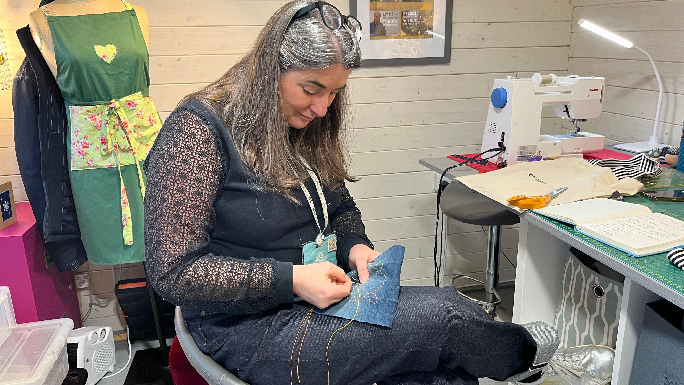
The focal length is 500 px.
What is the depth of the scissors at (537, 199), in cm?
149.6
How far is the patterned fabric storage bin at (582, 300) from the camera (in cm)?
157.0
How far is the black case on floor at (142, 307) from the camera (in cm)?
234.4
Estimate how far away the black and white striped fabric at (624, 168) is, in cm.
165.7
